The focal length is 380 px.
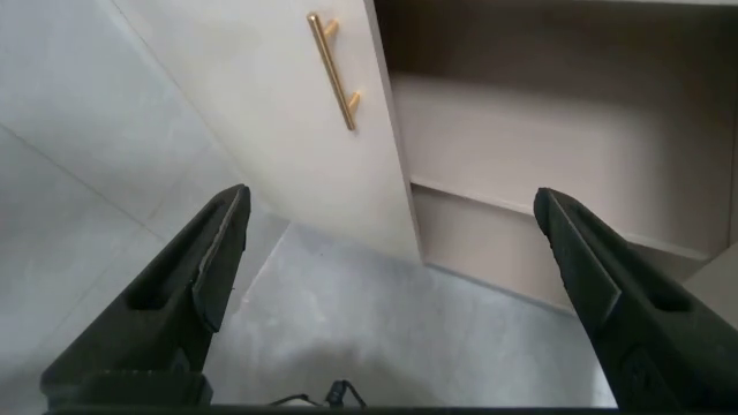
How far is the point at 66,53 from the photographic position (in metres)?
0.499

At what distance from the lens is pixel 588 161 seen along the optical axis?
54.3 cm

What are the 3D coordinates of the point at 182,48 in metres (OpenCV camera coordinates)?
(-0.250, -0.211, 0.506)

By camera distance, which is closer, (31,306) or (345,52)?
(345,52)

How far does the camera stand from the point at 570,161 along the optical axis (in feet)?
1.802

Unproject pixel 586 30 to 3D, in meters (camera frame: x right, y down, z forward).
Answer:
(0.408, -0.326, 0.699)

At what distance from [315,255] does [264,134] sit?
46.9cm

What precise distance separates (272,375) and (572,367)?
655 mm

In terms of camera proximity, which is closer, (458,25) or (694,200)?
(694,200)

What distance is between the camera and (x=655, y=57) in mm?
628

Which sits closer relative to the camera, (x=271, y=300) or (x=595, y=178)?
(x=595, y=178)

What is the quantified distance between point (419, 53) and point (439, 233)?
1.225 ft

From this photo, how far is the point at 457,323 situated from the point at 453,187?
0.417 meters

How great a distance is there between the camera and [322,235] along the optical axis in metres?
1.035

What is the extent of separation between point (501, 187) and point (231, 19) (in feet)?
1.350

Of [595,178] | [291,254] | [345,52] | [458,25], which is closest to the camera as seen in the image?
[345,52]

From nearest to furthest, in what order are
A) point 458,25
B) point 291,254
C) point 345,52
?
point 345,52 → point 458,25 → point 291,254

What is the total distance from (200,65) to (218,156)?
28.8 cm

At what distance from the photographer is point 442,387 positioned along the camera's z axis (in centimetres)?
78.8

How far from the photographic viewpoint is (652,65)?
619 mm

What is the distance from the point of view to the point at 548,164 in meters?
0.555

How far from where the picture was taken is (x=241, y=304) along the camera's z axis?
98.6 centimetres

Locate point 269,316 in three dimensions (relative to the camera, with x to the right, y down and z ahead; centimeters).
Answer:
(-25.0, 28.3, 95.5)
